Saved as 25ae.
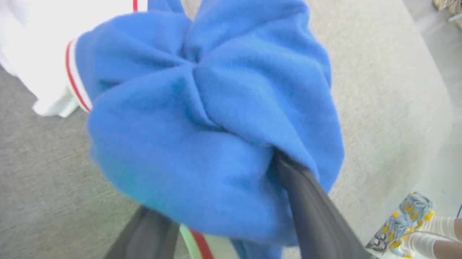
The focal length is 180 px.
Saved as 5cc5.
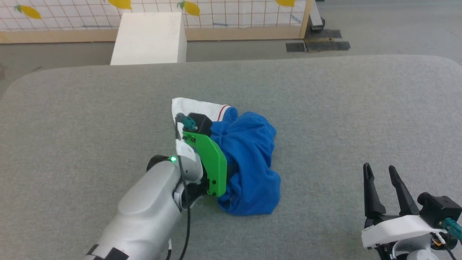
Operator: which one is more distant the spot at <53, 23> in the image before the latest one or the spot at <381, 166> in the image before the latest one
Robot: The spot at <381, 166> in the image before the latest one, it's more distant.
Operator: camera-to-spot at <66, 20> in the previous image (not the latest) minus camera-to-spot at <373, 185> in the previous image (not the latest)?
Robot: Around -97 mm, I think.
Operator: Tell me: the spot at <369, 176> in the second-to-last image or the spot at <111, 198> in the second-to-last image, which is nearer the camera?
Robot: The spot at <111, 198> in the second-to-last image, by the look of it.
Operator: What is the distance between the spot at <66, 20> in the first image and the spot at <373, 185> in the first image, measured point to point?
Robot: Roughly 354 mm in a straight line.
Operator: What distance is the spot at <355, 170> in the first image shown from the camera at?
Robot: Looks like 206 mm.
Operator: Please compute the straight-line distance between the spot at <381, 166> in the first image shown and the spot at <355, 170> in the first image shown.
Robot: I'd say 60 mm.
